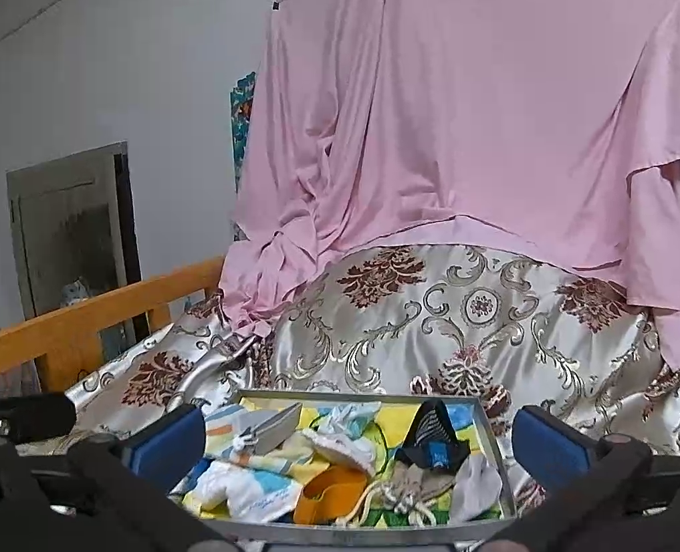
Find the dark blue-black sock. Give the pixel, then the depth in m. (Use 'not visible' if it's out of view.)
434,438, 0.555 m
Can you see a shallow grey tray? Answer yes or no.
yes
How far does point 414,440 sit from the beige drawstring pouch at 414,488 (m)? (Use 'not visible' if it's out of view.)
0.067 m
